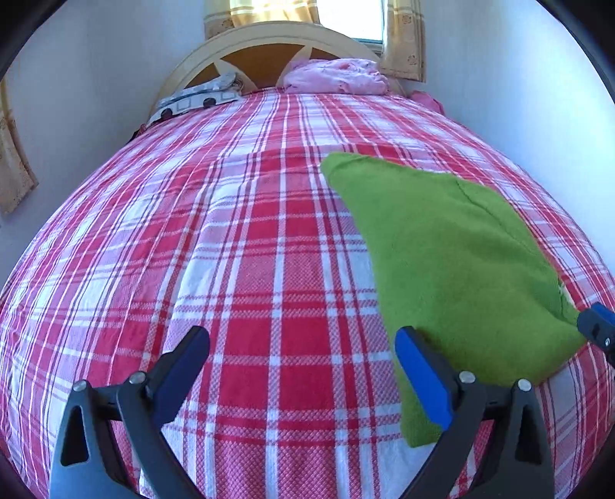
Query: Is it the case that the point at <471, 154> is closer to the camera than the point at <428, 226>?
Result: no
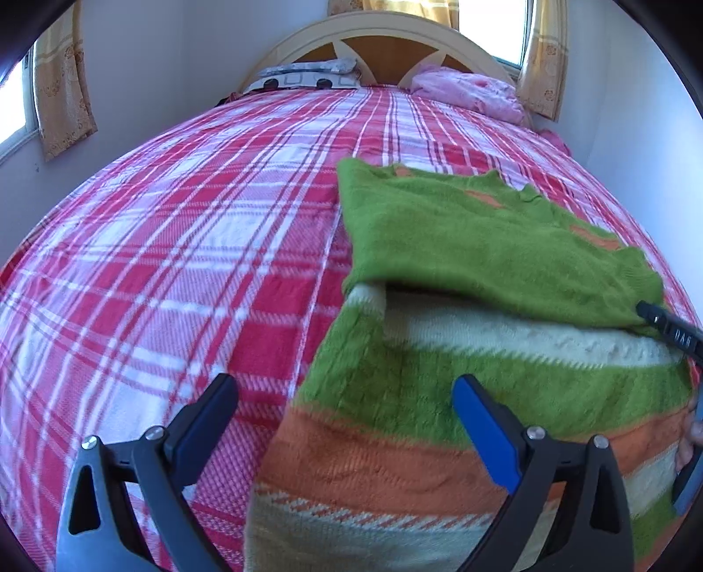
Query: Is it the case that the point at <221, 152> is closer to the camera than the point at <250, 342>?
Result: no
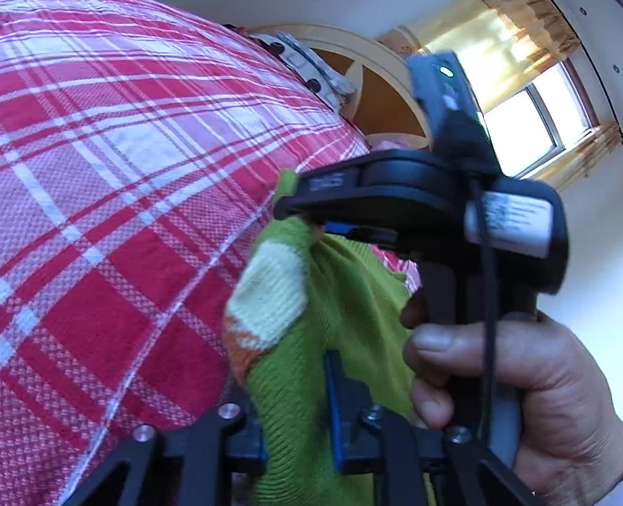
Query: Is it the case that the point at <465, 342> is closer to the camera than the point at <194, 235>?
Result: yes
